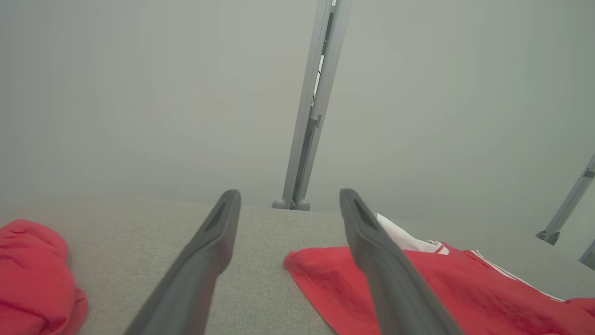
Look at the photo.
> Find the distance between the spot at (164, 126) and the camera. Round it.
about 24 in
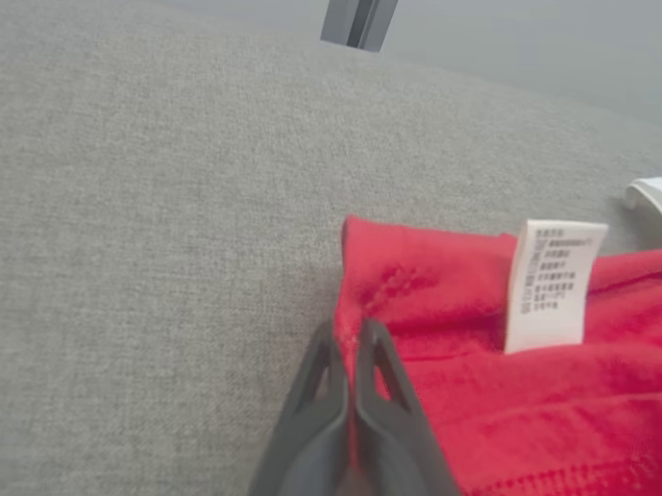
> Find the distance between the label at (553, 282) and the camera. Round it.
about 5 in
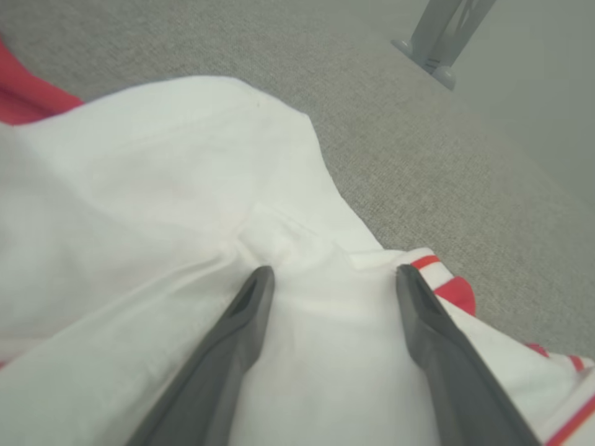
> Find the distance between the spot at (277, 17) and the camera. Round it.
about 8 in
